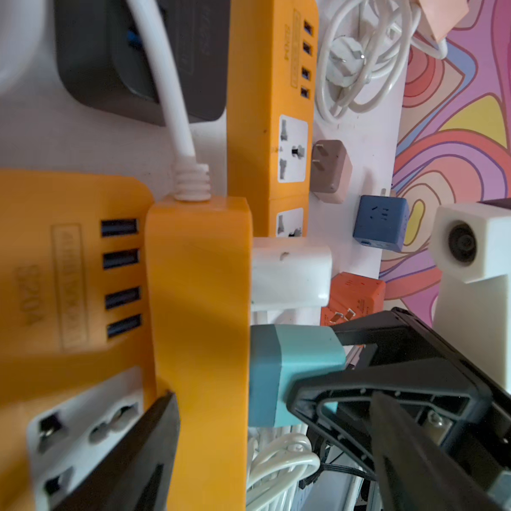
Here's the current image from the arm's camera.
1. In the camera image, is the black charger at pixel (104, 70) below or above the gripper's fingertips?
above
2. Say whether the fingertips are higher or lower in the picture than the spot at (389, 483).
higher
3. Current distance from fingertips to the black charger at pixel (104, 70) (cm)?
11.2 cm
